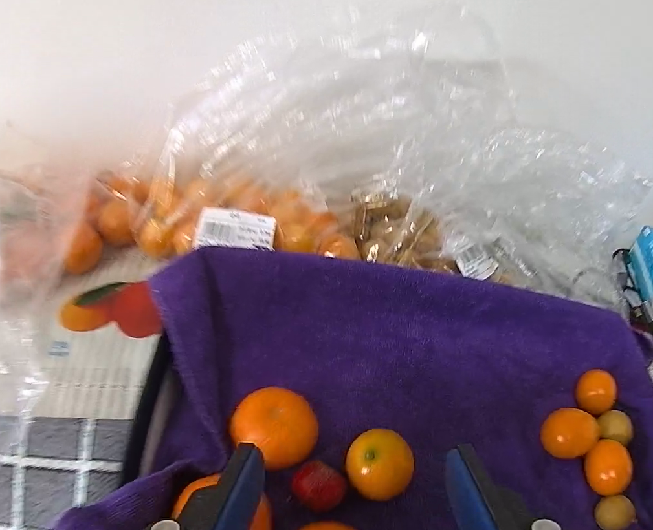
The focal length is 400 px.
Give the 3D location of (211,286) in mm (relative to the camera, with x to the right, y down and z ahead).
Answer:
(-70, 11, 236)

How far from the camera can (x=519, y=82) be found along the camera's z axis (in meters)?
0.318

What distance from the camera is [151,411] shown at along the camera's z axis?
0.168m

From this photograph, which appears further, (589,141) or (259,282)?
(589,141)

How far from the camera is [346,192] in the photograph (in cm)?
31.4

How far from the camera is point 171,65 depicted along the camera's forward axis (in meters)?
0.288

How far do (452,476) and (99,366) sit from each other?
21.1 centimetres

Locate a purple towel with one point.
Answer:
[413,347]

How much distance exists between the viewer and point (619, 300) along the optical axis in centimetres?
34.0

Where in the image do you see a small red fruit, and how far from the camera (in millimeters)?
[318, 486], 153 millimeters

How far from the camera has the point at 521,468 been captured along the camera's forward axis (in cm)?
18.3

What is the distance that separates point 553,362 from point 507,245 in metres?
0.096

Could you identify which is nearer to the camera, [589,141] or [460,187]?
[460,187]

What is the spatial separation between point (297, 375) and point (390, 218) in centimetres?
14.4

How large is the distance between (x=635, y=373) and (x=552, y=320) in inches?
3.18

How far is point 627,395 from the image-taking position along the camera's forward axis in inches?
8.69

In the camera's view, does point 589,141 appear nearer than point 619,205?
No

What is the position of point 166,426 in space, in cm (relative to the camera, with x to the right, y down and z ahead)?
(-8.3, 7.7, 17.6)

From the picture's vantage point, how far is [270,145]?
293mm
